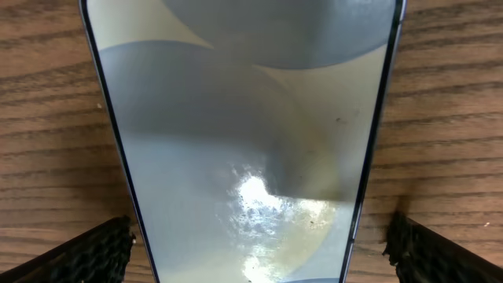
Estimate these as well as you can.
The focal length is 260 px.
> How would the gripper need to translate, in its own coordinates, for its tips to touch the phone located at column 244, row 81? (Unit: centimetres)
Measured from the fingertips in the gripper frame, the phone located at column 244, row 81 lies 0.1 centimeters to the left, 5.7 centimeters up and 0.2 centimeters back.
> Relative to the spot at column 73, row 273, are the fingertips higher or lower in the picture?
In the picture, the fingertips appear higher than the spot at column 73, row 273.
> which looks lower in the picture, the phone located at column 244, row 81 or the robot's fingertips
The robot's fingertips are lower in the picture.
